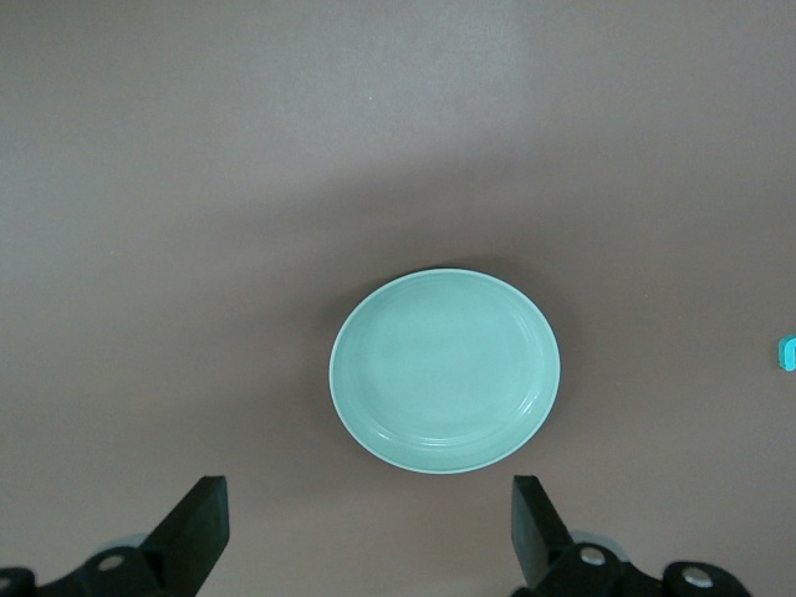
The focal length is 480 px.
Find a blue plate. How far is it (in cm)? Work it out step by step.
Position in the image: (445, 366)
Edges: (330, 371), (559, 371)
Apparent span = 559 - 330 = 229 px
Real span ≈ 19.5 cm
Depth = focal length × real span / apparent span = 480 × 19.5 / 229 = 40.9 cm
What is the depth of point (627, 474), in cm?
47.9
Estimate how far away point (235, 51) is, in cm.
35.0
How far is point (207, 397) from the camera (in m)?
0.45
